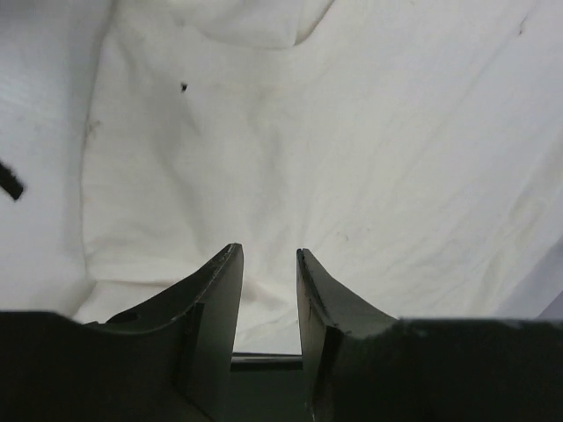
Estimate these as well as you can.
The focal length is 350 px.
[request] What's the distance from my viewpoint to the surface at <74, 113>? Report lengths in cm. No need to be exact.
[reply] About 18 centimetres.
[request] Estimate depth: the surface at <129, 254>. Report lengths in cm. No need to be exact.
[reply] 23 centimetres, roughly.
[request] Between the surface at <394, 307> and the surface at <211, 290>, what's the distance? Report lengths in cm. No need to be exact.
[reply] ~38 centimetres
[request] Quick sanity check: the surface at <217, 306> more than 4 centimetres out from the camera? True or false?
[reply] true
